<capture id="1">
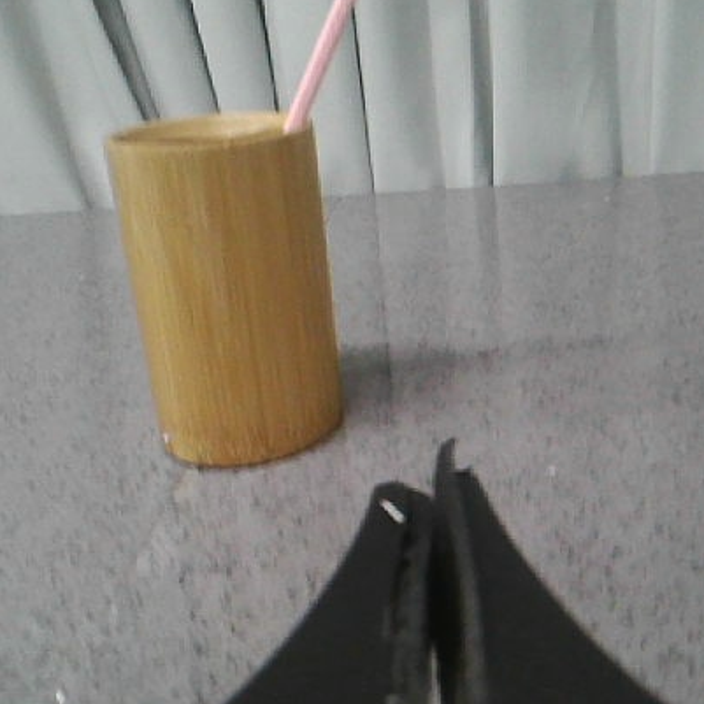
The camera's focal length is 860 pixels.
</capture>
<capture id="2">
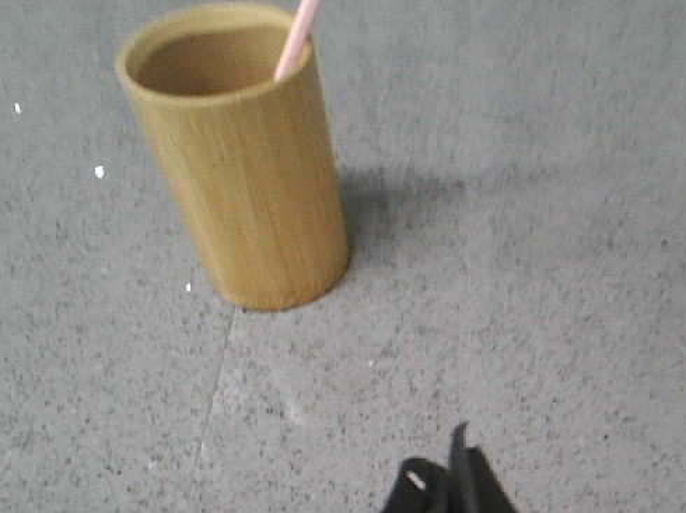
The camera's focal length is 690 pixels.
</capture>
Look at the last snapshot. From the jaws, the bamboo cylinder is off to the left as seen in the photo.
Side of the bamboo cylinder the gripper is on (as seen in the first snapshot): right
